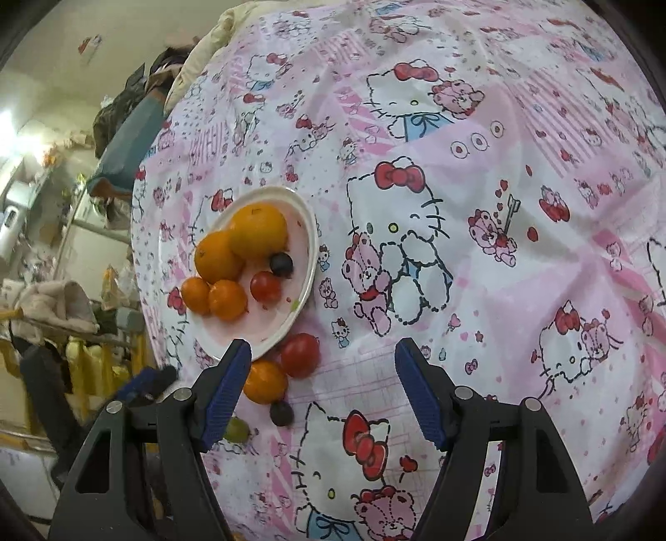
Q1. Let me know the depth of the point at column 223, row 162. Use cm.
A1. 38 cm

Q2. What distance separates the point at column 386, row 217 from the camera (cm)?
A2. 19 cm

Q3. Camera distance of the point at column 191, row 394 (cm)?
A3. 7 cm

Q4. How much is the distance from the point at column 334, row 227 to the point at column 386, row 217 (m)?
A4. 0.06 m

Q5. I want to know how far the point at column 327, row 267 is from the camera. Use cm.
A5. 23 cm

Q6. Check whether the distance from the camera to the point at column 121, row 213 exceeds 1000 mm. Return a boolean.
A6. False

